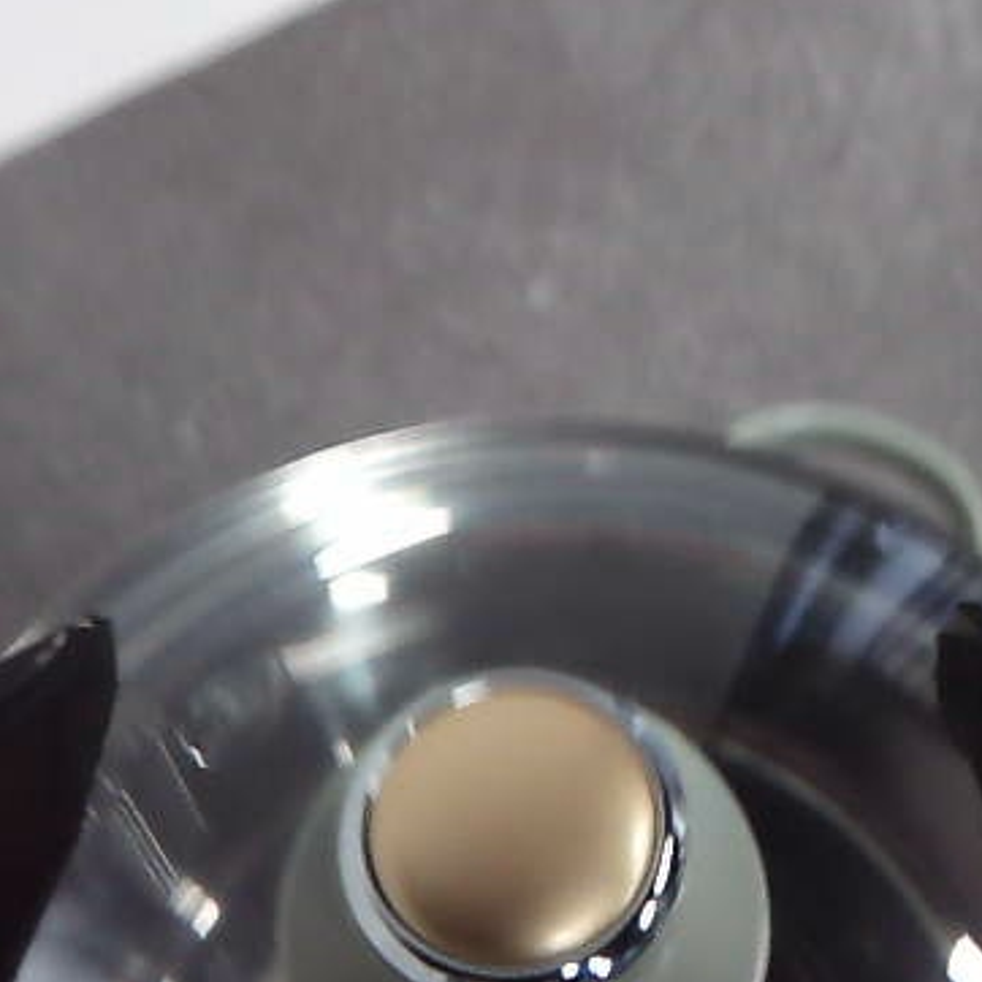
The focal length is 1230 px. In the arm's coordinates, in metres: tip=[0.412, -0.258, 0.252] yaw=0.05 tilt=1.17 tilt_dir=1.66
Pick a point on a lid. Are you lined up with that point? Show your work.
Lid: at (739, 595)
Spot straight below the gripper: (561, 856)
Offset right in the image ≈ 0.038 m
Offset up in the image ≈ 0.094 m
Image right, in the arm's axes = (cos(yaw), sin(yaw)) = (cos(0.05), sin(0.05)) = (0.999, 0.050)
Image up, in the arm's axes = (-sin(yaw), cos(yaw)) = (-0.050, 0.999)
Move = offset right × image right + offset up × image up = 0.038 × (0.999, 0.050) + 0.094 × (-0.050, 0.999) = (0.033, 0.096) m
Goal = tip + move = (0.412, -0.258) + (0.033, 0.096) = (0.445, -0.162) m
Distance to move = √(0.033² + 0.096²) = 0.102 m
Lined up (within 0.02 m)? 0.102 ≥ 0.02, so no
